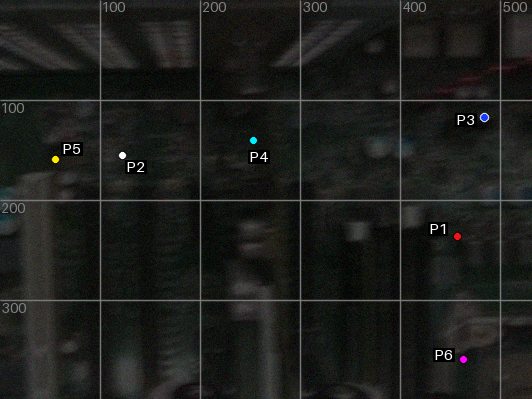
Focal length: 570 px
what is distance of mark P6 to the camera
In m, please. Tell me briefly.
Roughly 0.24 metres from the viewpoint.

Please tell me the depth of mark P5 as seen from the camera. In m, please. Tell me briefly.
Approximately 0.22 metres.

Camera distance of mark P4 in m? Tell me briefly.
Roughly 0.22 metres from the viewpoint.

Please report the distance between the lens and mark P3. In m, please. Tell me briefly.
Depth: 0.23 metres.

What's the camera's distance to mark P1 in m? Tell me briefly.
Somewhere near 0.24 metres.

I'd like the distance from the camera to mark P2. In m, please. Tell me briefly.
0.22 metres or so.

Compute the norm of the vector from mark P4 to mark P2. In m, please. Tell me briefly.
Approximately 0.05 metres.

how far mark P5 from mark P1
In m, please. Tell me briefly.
About 0.16 metres.

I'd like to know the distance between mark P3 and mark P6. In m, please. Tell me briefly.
Estimated: 0.10 metres.

